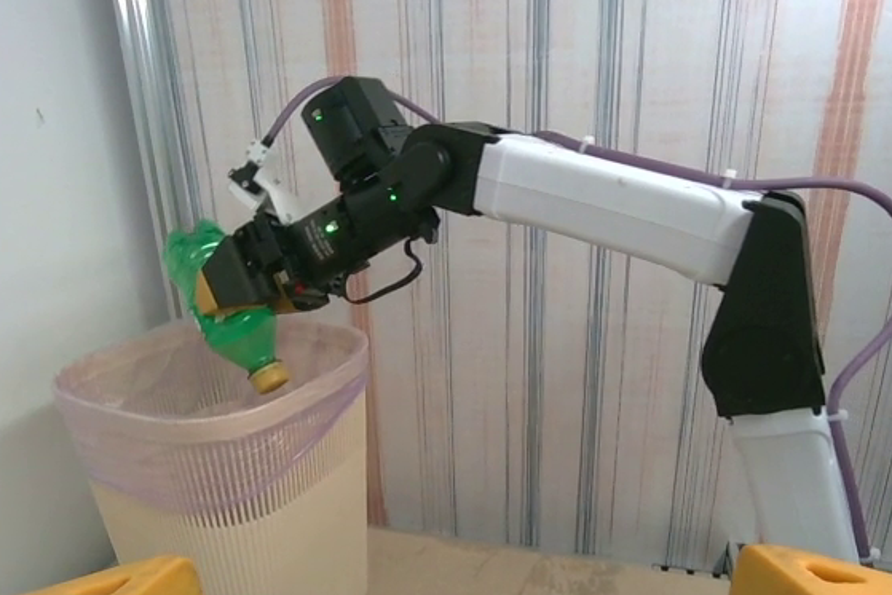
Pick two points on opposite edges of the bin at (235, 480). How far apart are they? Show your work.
True span ≈ 24.6 cm
Edge pixels: (115, 547), (363, 450)
Apparent span = √((363 - 115)² + (547 - 450)²) = 266 px
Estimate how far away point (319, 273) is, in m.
0.502
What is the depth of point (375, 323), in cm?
80.7
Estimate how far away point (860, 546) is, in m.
0.408
